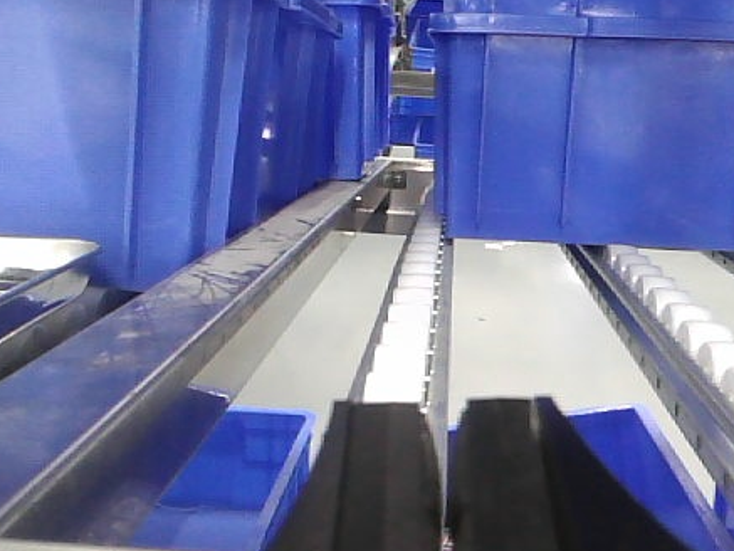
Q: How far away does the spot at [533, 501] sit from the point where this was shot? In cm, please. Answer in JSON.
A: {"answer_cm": 8.8}
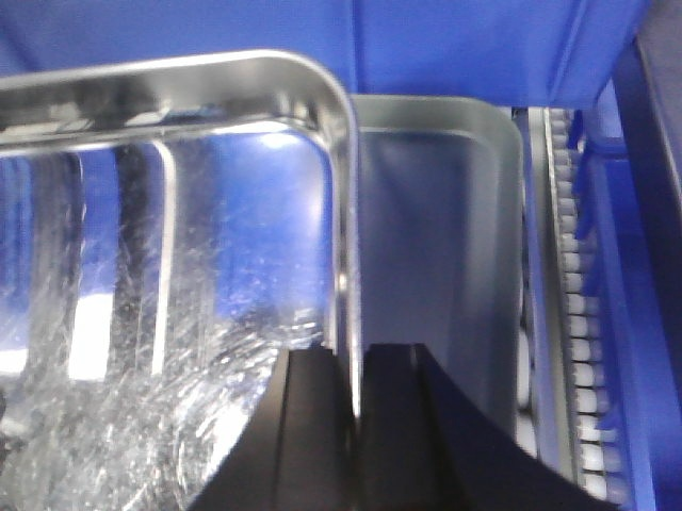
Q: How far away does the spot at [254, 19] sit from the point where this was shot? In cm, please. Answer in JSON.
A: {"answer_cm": 25.8}
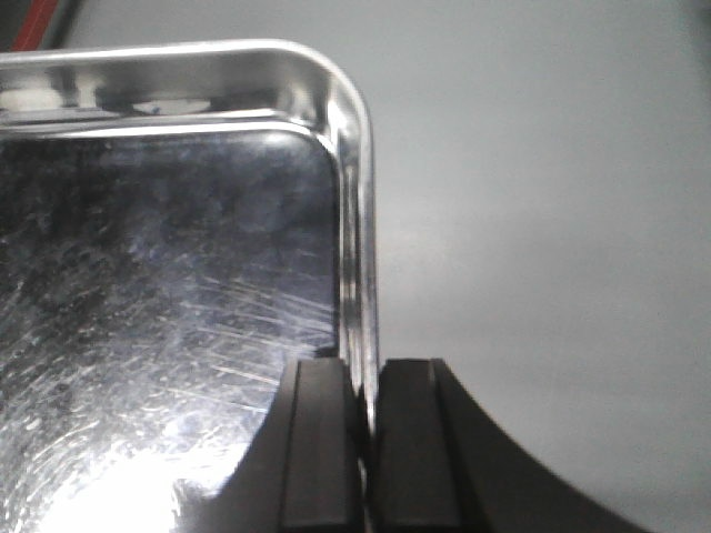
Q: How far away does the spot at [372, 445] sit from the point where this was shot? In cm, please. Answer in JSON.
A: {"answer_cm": 9.2}
